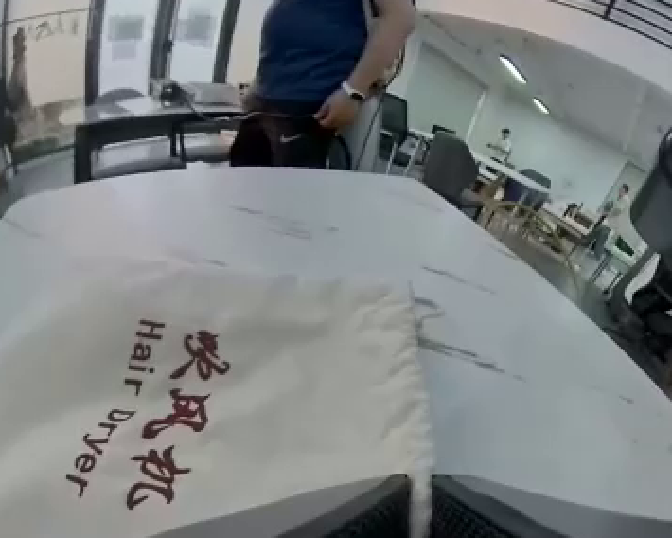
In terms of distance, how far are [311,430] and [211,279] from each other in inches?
5.31

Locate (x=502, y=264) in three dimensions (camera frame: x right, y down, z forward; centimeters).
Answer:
(24.0, -1.5, 37.5)

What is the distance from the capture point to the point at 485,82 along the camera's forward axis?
450.8 cm

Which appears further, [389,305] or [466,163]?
[466,163]

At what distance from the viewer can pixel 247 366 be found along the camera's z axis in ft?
0.518

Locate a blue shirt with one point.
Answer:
[330,23]

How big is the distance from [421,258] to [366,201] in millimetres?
157

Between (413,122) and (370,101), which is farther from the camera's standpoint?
(413,122)

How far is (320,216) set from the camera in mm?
379

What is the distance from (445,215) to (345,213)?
0.199 meters

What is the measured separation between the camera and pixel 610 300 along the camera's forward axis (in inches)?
82.82

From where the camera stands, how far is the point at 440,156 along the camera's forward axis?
77.00 inches

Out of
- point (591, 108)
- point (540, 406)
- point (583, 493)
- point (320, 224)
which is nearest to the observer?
point (583, 493)

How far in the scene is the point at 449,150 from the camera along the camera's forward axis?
6.172 ft

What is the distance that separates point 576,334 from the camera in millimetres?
264

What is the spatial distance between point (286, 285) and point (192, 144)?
186.1 cm

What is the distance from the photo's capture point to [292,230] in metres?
0.336

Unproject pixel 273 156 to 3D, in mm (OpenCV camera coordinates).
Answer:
(-225, -396, 1039)
